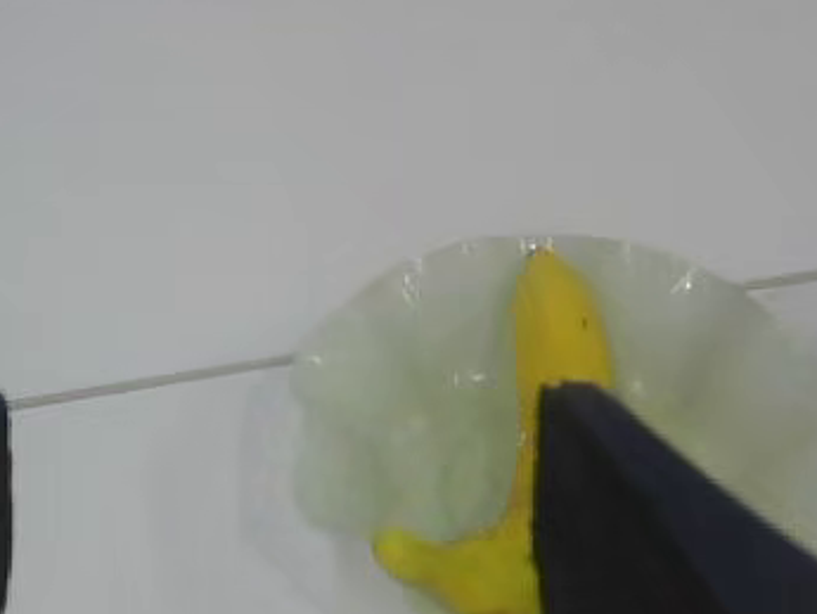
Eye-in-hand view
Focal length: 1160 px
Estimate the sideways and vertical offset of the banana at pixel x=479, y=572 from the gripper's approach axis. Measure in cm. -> Aligning the claw with the banana at pixel x=479, y=572 in the tool frame takes 7.8cm right and 21.6cm down.
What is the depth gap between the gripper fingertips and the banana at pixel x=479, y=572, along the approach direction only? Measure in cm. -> About 23.8cm, forward only.
